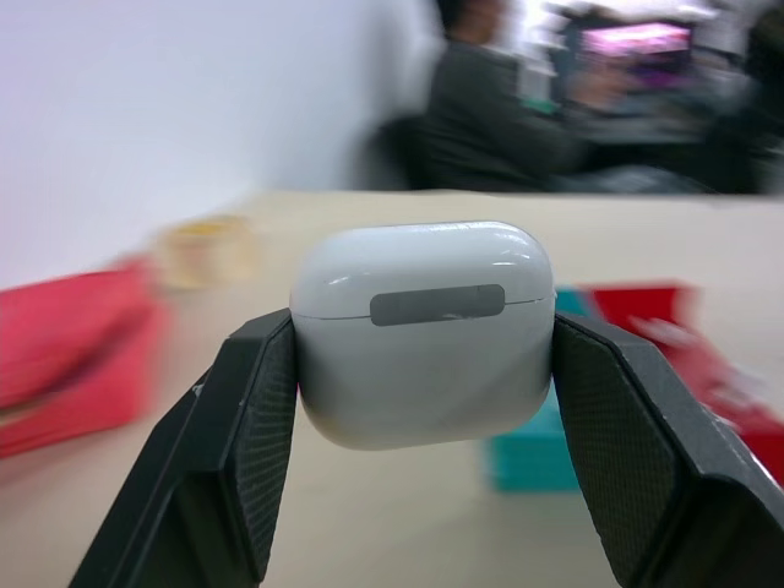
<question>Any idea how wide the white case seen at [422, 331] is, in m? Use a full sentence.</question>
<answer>The real-world width of the white case seen at [422, 331] is close to 0.049 m.</answer>
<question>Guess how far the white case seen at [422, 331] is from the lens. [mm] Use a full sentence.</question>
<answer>The z-distance from the camera to the white case seen at [422, 331] is 88 mm.</answer>
